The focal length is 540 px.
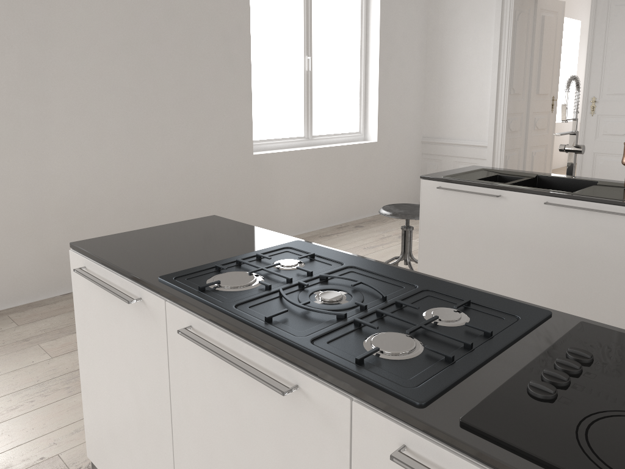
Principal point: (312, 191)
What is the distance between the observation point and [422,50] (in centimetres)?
636

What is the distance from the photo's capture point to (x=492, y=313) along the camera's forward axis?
121 cm

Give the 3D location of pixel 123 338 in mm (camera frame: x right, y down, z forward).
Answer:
(-545, 423, 1558)

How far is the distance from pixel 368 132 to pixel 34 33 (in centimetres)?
357

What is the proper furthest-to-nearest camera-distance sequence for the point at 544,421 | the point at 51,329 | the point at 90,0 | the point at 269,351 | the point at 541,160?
the point at 541,160
the point at 90,0
the point at 51,329
the point at 269,351
the point at 544,421

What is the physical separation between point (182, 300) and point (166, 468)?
0.52 meters

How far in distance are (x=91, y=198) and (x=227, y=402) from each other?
9.76 feet

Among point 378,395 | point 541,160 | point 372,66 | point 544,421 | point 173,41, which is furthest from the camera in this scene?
point 541,160

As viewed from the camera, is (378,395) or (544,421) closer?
(544,421)

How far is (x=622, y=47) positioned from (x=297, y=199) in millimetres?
3608

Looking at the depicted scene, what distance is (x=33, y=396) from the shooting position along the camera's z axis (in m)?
2.48

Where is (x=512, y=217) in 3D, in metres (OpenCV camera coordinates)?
(1.04, 0.14, 2.82)

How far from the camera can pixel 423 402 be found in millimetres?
861

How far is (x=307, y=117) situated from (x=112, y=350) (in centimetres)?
402

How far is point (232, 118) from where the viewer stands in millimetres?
4565

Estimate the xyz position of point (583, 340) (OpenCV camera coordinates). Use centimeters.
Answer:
(54, 30, 107)

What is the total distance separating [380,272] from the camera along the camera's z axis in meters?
1.48

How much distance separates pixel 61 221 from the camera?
3683 millimetres

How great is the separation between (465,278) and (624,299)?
81 centimetres

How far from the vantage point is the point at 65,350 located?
2916mm

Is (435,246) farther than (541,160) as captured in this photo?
No

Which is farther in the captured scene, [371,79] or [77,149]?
[371,79]

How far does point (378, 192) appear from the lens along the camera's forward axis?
20.1 ft
